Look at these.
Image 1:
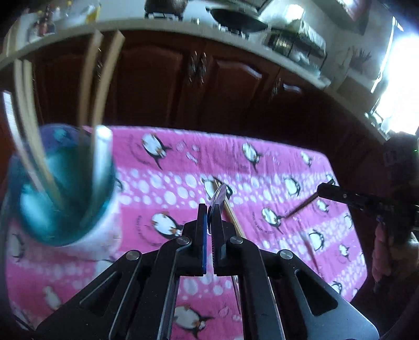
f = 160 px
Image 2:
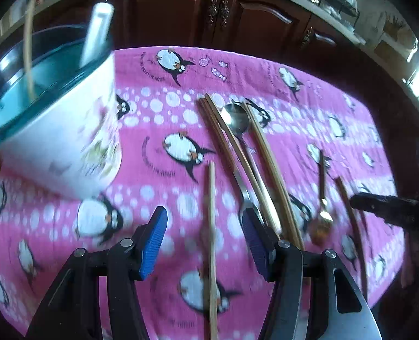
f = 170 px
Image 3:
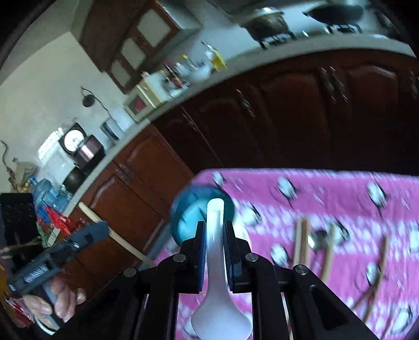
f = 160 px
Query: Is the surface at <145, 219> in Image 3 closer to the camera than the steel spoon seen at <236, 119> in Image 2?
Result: no
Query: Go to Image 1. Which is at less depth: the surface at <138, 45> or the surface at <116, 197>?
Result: the surface at <116, 197>
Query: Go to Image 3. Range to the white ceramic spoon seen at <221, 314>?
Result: 8.7 cm
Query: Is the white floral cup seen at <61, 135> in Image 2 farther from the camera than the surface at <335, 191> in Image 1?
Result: no
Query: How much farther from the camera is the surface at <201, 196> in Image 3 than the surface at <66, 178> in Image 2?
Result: 22.1 cm
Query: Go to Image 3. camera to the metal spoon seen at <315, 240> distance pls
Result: 22.8 cm
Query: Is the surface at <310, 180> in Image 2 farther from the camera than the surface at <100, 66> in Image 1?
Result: no
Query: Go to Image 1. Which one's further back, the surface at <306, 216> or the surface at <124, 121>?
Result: the surface at <124, 121>
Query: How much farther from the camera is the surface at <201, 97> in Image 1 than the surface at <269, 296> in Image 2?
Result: 57.1 cm
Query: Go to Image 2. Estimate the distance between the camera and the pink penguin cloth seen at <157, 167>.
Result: 15.7 cm
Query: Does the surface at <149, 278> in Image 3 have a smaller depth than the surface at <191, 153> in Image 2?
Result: yes
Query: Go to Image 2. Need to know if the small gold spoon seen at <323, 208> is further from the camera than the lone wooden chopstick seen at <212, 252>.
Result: yes
